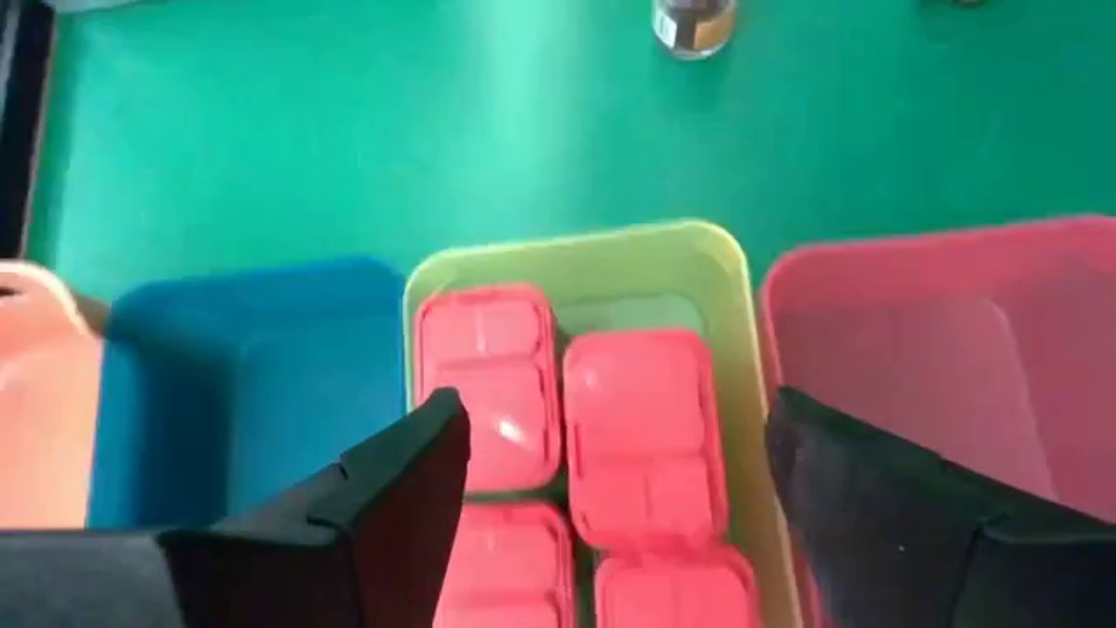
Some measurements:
Prompt: Which side of the frame, left or right, holds the blue tray at column 253, row 375?
Response: left

Prompt: Which way should the camera pan to push the blue tray at column 253, row 375 further from the centre of the view, left or right?
Response: right

